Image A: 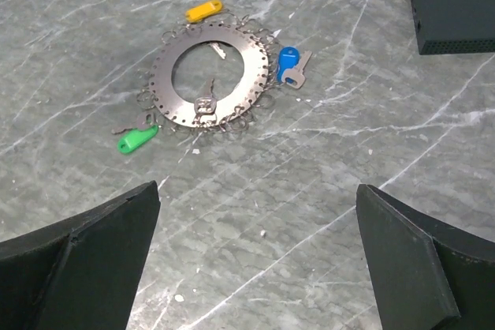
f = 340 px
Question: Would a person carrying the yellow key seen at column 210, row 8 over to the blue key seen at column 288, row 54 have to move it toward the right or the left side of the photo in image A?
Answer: Right.

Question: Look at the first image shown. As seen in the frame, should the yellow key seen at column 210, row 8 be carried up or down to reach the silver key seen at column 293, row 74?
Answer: Down.

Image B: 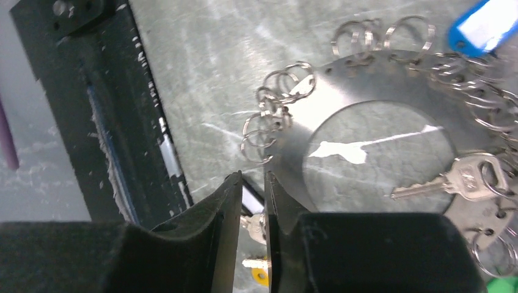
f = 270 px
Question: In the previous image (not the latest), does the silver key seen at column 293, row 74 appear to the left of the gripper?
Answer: No.

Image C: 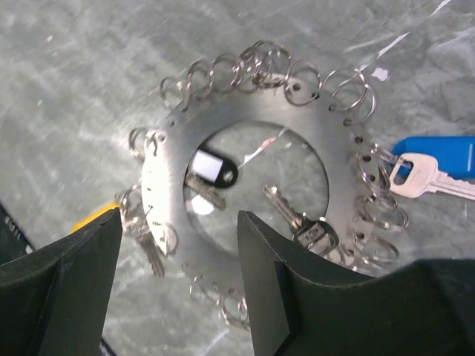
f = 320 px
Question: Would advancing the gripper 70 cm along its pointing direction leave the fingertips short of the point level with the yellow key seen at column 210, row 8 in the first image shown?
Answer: No.

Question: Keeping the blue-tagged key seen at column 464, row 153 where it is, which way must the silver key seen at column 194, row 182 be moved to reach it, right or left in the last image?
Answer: Right.

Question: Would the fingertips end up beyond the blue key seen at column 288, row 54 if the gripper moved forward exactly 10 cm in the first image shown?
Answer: No.

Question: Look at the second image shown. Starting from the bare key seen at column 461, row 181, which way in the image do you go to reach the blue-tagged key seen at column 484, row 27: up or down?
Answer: Up.

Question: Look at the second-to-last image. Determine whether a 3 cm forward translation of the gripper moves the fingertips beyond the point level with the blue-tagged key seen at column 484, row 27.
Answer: No.

